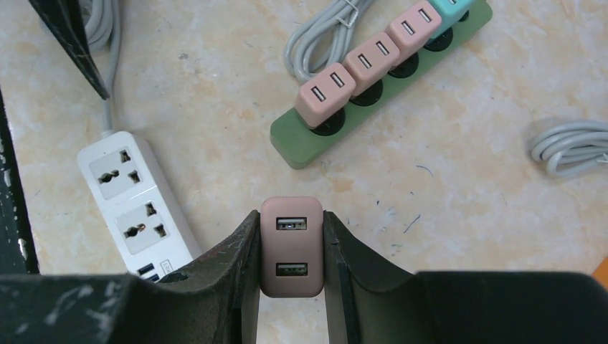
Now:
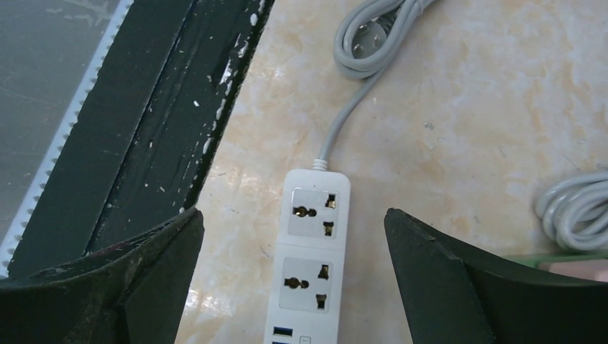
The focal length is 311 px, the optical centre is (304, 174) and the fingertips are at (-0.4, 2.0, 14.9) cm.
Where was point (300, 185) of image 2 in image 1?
[93, 160]
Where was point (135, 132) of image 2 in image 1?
out of view
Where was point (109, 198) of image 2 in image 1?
out of view
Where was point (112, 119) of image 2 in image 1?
out of view
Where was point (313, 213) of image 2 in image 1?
[116, 173]
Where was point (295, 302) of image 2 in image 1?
[141, 244]
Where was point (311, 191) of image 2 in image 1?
[104, 158]
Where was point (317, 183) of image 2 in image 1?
[106, 149]
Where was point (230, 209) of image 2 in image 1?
[63, 214]
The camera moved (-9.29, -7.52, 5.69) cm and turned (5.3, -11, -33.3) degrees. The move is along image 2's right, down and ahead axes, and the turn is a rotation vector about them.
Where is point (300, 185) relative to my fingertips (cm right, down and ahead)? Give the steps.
Same point in image 1: (93, 160)
Lens distortion: small
With the camera's turn undone = (93, 160) rotated by (-5.3, 11, 33.3) degrees = (199, 102)
Disparity in x = 199 − 300 = -101 px
Pixels from centre = 199 − 304 = -105 px
Depth = (focal length × move right − pixels from centre × move ahead) / disparity = (311 × (-9.29) − (-105) × 5.69) / (-101) = (-2889.19 − (-597.45)) / (-101) = -2291.74 / (-101) = 22.7 cm
Right of the camera = (x − centre x) × depth / focal length = (300 − 304) × 22.7 / 311 = -0.3 cm
Down from the camera = (y − centre y) × depth / focal length = (185 − 174) × 22.7 / 311 = 0.8 cm
From the fingertips = (right, down, depth) − fingertips = (-0.3, 0.8, 22.7) − (-0.4, 2.0, 14.9) = (0.1, -1.2, 7.8) cm
Between the fingers? no
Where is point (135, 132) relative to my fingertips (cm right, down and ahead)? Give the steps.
Same point in image 1: out of view, so can't triangulate
Depth by eye ≈ 26.0 cm
Right of the camera ≈ -14.3 cm
Down from the camera ≈ -3.5 cm
From the fingertips = (right, down, depth) − fingertips = (-14.3, -3.5, 26.0) − (-0.4, 2.0, 14.9) = (-13.9, -5.5, 11.1) cm
Between the fingers? no
